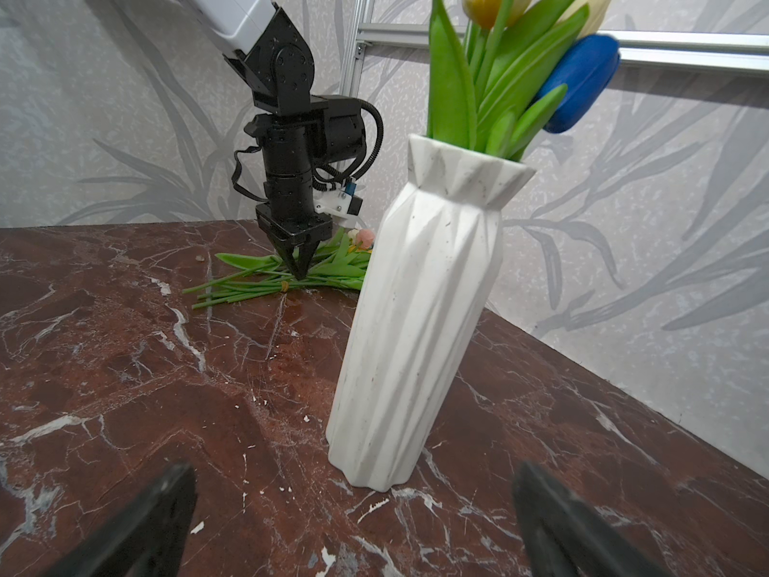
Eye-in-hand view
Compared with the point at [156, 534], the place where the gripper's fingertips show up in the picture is higher.
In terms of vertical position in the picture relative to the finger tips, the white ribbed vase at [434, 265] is further up.
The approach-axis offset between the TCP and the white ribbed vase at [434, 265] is 10 centimetres.
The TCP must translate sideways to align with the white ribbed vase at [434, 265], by 5 centimetres to the right.
